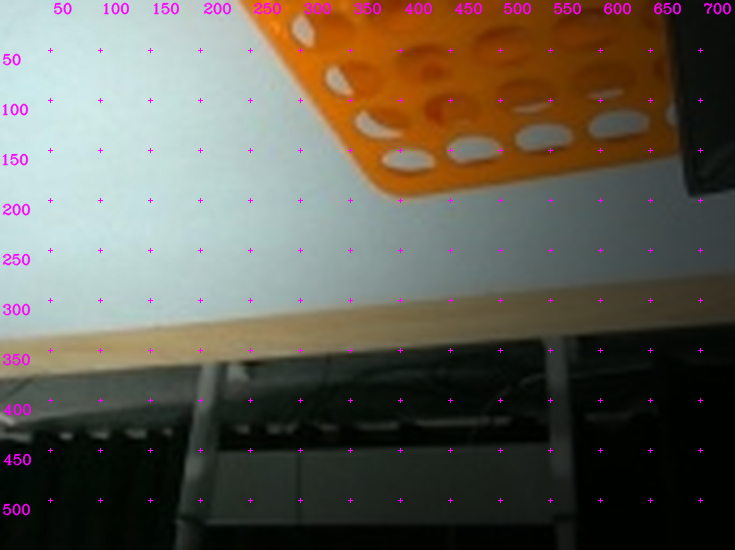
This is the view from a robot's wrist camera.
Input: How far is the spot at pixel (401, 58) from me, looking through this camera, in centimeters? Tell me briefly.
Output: 27.2 cm.
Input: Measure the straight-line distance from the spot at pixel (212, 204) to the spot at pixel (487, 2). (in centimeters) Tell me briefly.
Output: I get 21.8 cm.
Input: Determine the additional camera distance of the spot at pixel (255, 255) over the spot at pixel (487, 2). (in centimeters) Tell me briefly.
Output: It's 22.6 cm farther away.
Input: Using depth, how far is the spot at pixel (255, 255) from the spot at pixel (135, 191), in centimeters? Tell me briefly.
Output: About 7.4 cm apart.
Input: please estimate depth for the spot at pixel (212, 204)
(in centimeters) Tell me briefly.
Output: I'd say 43.3 cm.
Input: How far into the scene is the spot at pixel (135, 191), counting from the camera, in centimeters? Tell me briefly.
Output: Looks like 42.7 cm.
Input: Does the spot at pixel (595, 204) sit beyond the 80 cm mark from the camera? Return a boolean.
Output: False
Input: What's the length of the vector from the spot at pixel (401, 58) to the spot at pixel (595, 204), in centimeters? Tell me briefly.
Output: Best guess: 16.9 cm.
